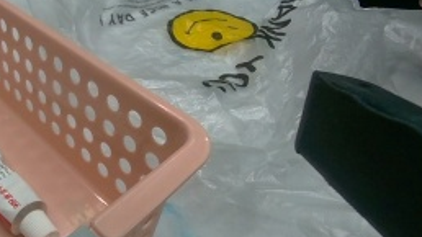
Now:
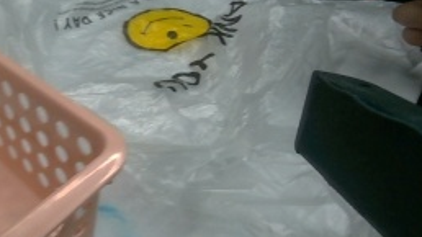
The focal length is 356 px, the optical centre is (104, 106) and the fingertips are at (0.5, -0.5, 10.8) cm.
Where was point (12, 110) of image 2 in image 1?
[76, 98]
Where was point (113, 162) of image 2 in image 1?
[199, 154]
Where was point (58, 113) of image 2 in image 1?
[132, 102]
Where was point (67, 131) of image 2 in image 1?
[141, 121]
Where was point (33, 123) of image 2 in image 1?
[100, 112]
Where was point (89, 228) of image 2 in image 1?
[155, 219]
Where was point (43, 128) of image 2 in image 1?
[111, 117]
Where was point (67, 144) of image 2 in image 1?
[139, 134]
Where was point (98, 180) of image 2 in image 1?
[188, 170]
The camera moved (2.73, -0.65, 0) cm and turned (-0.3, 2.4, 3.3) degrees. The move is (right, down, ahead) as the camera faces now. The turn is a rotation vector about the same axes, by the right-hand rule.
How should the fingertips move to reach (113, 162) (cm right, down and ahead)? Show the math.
Same point in image 1: (199, 154)
Lens distortion: small
With the camera's turn undone = (199, 154) rotated by (0.3, -2.4, -3.3) degrees = (186, 147)
Shift in x = 186 − 113 = 73 px
Pixels from centre = 186 − 104 = 82 px
Depth = (focal length × move right − pixels from centre × move ahead) / shift = (356 × 2.73 − 82 × 0) / 73 = (971.88 − 0) / 73 = 971.88 / 73 = 13.3 cm
Right of the camera = (x − centre x) × depth / focal length = (113 − 104) × 13.3 / 356 = 0.3 cm
Down from the camera = (y − centre y) × depth / focal length = (162 − 106) × 13.3 / 356 = 2.1 cm
From the fingertips = (right, down, depth) − fingertips = (0.3, 2.1, 13.3) − (0.5, -0.5, 10.8) = (-0.2, 2.6, 2.5) cm
If I closed now, would that point be between the fingertips? no
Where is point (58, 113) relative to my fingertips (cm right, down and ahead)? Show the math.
Same point in image 1: (132, 102)
Lens distortion: small
With the camera's turn undone = (132, 102) rotated by (0.3, -2.4, -3.3) degrees = (117, 99)
Shift in x = 117 − 58 = 59 px
Pixels from centre = 117 − 104 = 13 px
Depth = (focal length × move right − pixels from centre × move ahead) / shift = (356 × 2.73 − 13 × 0) / 59 = (971.88 − 0) / 59 = 971.88 / 59 = 16.5 cm
Right of the camera = (x − centre x) × depth / focal length = (58 − 104) × 16.5 / 356 = -2.1 cm
Down from the camera = (y − centre y) × depth / focal length = (113 − 106) × 16.5 / 356 = 0.3 cm
From the fingertips = (right, down, depth) − fingertips = (-2.1, 0.3, 16.5) − (0.5, -0.5, 10.8) = (-2.6, 0.8, 5.7) cm
If I closed now, would that point be between the fingertips? no
